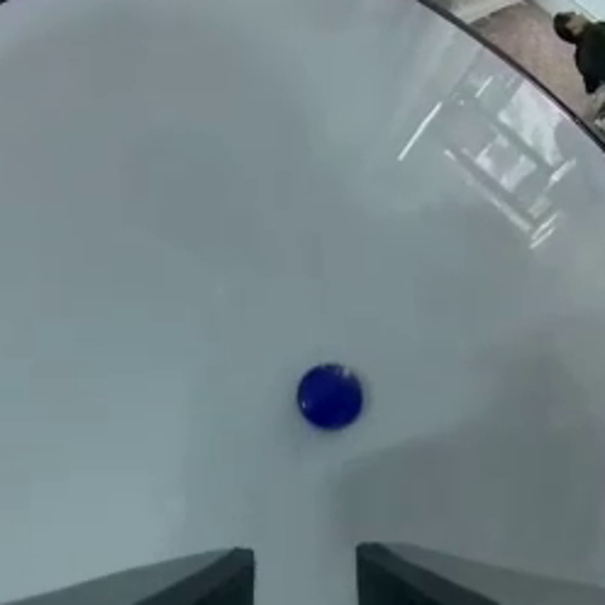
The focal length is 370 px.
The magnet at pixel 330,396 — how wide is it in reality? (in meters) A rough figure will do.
approximately 0.04 m
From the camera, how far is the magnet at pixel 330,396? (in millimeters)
approximately 211 mm
